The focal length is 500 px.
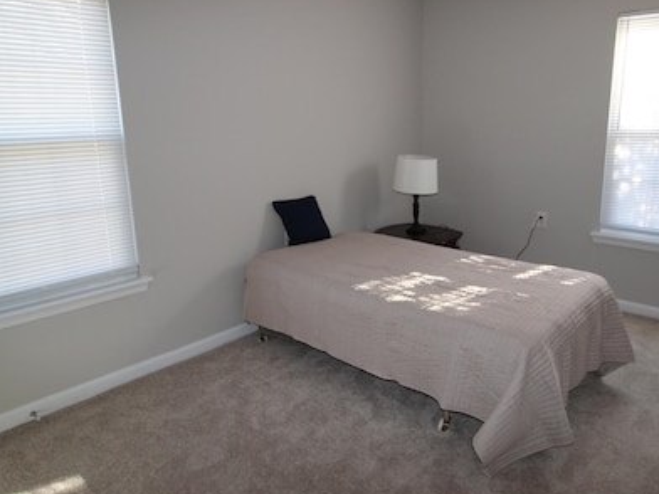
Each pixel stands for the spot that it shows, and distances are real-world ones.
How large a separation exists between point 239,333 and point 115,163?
137 centimetres

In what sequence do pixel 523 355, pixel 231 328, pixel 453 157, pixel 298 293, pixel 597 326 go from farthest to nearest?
pixel 453 157 → pixel 231 328 → pixel 298 293 → pixel 597 326 → pixel 523 355

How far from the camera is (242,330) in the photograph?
355cm

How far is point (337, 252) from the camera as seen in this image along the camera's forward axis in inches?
131

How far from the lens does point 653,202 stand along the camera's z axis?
11.0 feet

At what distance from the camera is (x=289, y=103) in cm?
351

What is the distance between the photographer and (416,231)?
4.02 metres

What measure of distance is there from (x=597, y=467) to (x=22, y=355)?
2762 millimetres

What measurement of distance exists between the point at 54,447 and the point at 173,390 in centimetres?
60

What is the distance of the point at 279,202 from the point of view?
3542mm

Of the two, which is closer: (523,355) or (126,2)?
(523,355)

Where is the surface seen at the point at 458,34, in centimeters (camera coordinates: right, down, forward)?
(113, -185, 415)

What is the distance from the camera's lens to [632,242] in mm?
3462

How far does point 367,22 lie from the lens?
12.8ft

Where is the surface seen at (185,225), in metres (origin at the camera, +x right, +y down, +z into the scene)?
(-0.86, -0.13, 3.14)

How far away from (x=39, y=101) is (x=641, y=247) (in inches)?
152

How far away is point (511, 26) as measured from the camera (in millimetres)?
3783

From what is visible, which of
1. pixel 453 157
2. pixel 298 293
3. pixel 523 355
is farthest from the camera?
pixel 453 157

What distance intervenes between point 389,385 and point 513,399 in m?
0.97

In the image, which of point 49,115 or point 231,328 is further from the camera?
point 231,328

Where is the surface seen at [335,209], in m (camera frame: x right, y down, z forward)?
(0.06, -0.31, 4.00)

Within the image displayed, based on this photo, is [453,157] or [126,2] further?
[453,157]

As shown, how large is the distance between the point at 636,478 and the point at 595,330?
73cm
